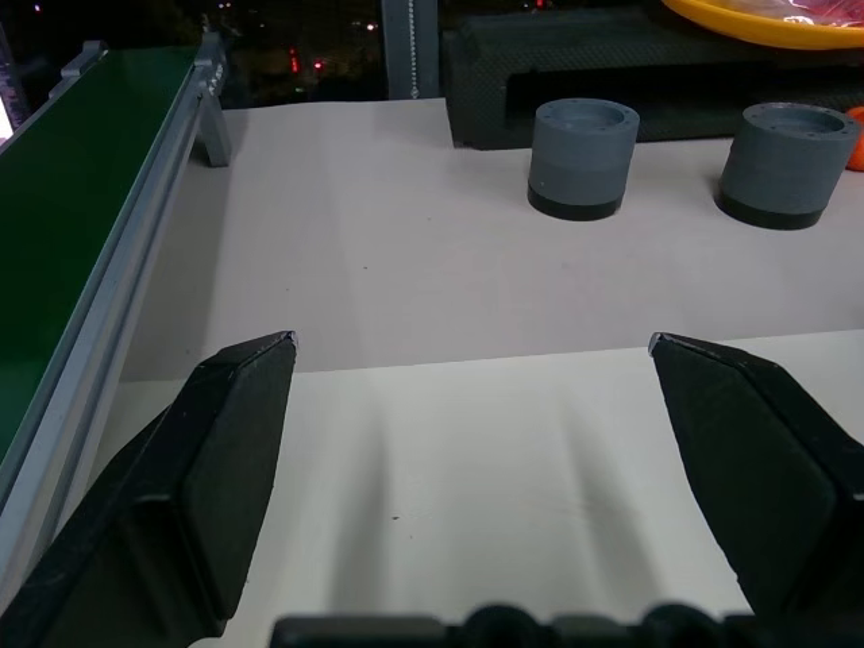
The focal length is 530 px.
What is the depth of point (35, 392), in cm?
13.2
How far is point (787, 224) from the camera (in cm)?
29.7
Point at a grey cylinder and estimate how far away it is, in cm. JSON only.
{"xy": [583, 135], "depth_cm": 28.6}
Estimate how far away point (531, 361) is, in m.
0.217
